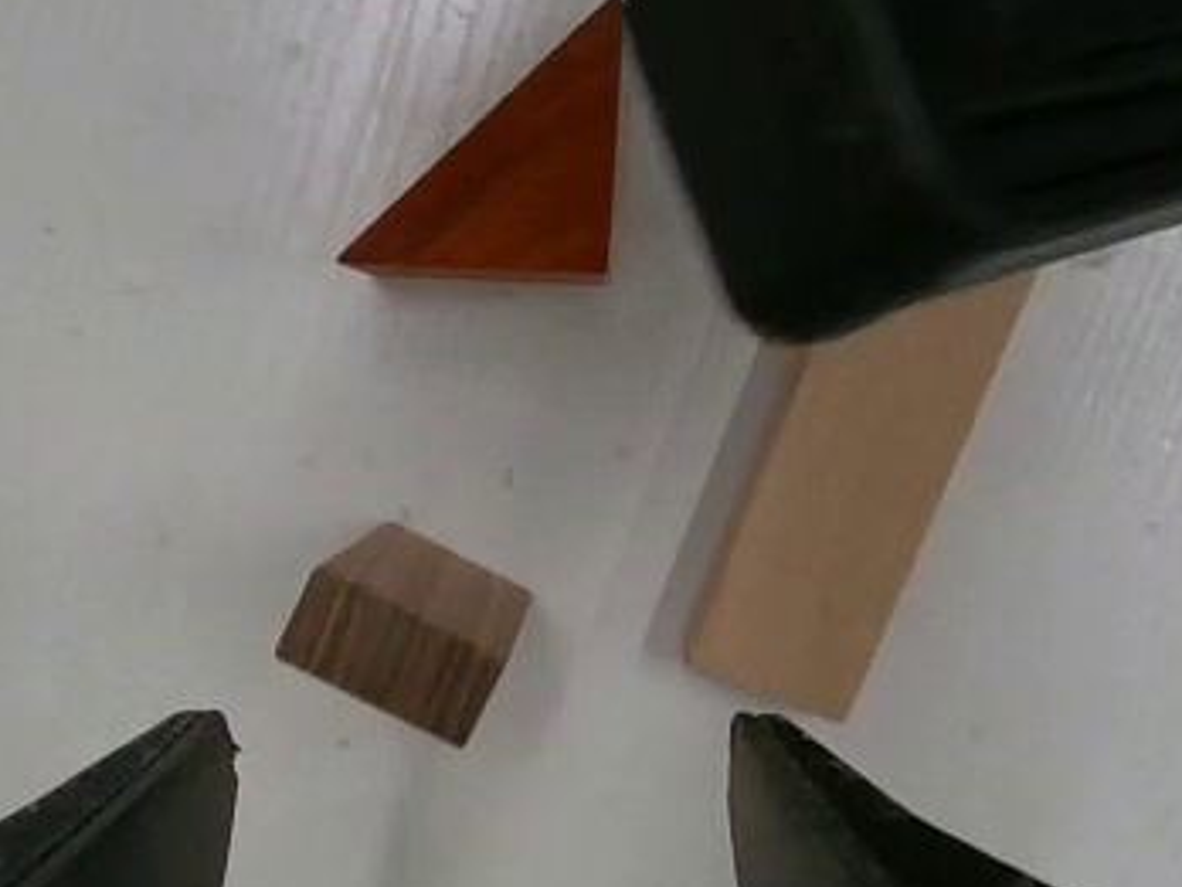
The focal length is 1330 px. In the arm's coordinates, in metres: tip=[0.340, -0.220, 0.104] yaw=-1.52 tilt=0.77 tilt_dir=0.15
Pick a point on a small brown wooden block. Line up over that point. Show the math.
Small brown wooden block: at (402, 623)
Where the gripper would land: (503, 688)
Gap right in the picture ≈ -0.014 m
Gap up in the picture ≈ 0.010 m
Picture right, in the arm's axes = (cos(yaw), sin(yaw)) = (cos(-1.52), sin(-1.52)) = (0.051, -0.999)
Picture up, in the arm's axes = (-sin(yaw), cos(yaw)) = (0.999, 0.051)
Move = gap right × picture right + gap up × picture up = -0.014 × (0.051, -0.999) + 0.010 × (0.999, 0.051) = (0.009, 0.014) m
Goal = tip + move = (0.340, -0.220) + (0.009, 0.014) = (0.349, -0.206) m
Distance to move = √(0.009² + 0.014²) = 0.017 m
Lined up to begin with (within 0.02 m)? 0.017 < 0.02, so yes
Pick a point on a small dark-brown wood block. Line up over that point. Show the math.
Small dark-brown wood block: at (517, 205)
Where the gripper would land: (503, 688)
Gap right in the picture ≈ 0.000 m
Gap up in the picture ≈ 0.069 m
Picture right, in the arm's axes = (cos(yaw), sin(yaw)) = (cos(-1.52), sin(-1.52)) = (0.051, -0.999)
Picture up, in the arm's axes = (-sin(yaw), cos(yaw)) = (0.999, 0.051)
Move = gap right × picture right + gap up × picture up = 0.000 × (0.051, -0.999) + 0.069 × (0.999, 0.051) = (0.069, 0.004) m
Goal = tip + move = (0.340, -0.220) + (0.069, 0.004) = (0.409, -0.216) m
Distance to move = √(0.069² + 0.004²) = 0.069 m
Lined up to begin with (within 0.02 m)? 0.069 ≥ 0.02, so no
